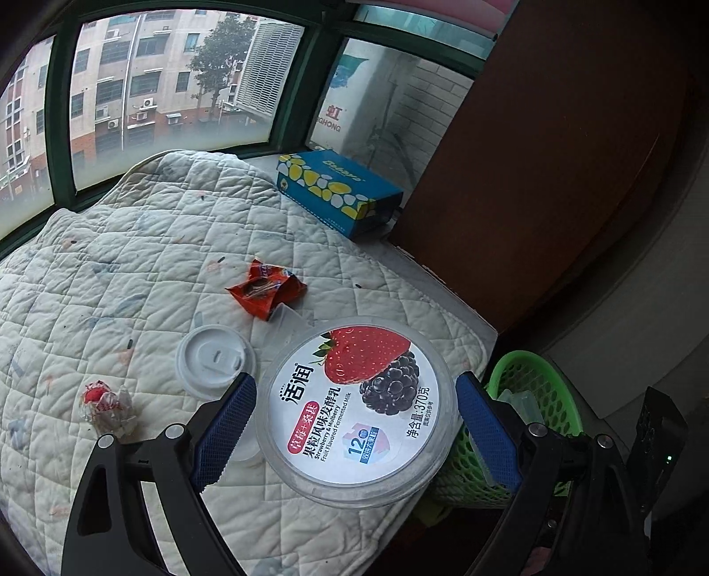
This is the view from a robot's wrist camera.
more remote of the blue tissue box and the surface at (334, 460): the blue tissue box
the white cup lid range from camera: 0.253 metres
